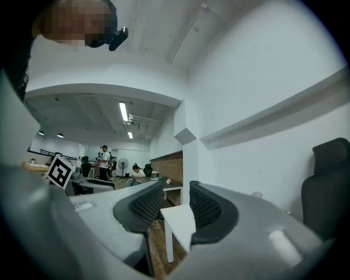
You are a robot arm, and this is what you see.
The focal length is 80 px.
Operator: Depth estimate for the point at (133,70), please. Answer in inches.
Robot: around 42.0in
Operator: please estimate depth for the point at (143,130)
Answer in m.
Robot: around 5.039m
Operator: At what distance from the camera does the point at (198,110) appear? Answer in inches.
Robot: around 45.5in
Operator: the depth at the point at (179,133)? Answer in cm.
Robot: around 126.0cm
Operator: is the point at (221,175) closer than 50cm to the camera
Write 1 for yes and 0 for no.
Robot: 0
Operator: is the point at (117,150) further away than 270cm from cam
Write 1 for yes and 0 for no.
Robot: 1
